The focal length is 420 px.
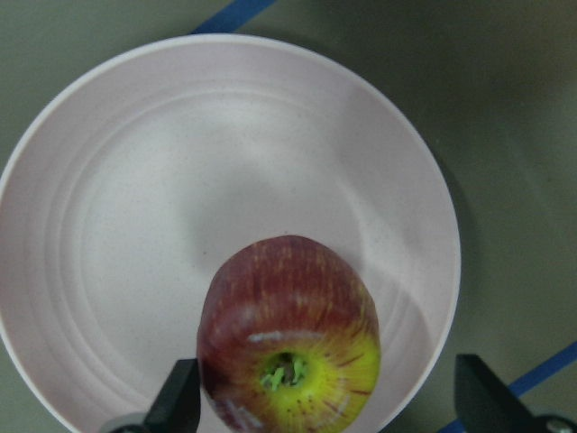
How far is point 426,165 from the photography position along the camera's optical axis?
0.569 feet

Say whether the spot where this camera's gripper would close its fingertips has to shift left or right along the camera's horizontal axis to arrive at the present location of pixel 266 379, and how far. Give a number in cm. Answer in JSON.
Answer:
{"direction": "left", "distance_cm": 2.0}

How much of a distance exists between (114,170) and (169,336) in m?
0.083

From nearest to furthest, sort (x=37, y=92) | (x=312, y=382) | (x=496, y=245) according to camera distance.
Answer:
(x=312, y=382) < (x=37, y=92) < (x=496, y=245)

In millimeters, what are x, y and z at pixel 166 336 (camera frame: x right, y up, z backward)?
(-62, -59, -203)

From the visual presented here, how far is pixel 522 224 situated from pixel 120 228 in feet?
0.638

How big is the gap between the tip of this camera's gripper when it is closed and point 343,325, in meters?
0.034

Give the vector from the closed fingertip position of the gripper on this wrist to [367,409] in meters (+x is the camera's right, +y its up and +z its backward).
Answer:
(0.024, -0.036, -0.042)

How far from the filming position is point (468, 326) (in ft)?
0.714

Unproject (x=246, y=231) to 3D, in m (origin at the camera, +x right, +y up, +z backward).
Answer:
(-0.022, -0.007, -0.196)

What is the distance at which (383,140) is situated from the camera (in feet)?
0.581

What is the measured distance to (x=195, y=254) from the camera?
7.74 inches

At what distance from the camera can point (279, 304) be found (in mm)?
135

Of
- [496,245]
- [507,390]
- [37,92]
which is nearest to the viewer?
[507,390]

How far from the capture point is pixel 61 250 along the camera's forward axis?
0.614ft

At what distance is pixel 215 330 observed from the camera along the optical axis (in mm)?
139

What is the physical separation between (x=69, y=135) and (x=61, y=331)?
0.091 m

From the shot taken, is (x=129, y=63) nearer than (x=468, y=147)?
Yes

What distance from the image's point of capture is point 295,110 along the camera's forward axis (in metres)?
0.182

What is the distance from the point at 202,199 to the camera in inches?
7.54

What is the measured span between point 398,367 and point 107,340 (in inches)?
5.52

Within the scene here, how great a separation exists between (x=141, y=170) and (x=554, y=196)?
0.199m

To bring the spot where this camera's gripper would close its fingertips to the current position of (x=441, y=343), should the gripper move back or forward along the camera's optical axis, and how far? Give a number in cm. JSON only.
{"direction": "forward", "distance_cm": 2.6}

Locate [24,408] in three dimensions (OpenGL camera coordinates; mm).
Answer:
(-137, -99, -212)

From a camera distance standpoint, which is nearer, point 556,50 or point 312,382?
point 312,382

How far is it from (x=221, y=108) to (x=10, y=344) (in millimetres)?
135

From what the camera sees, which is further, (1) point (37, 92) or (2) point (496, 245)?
(2) point (496, 245)
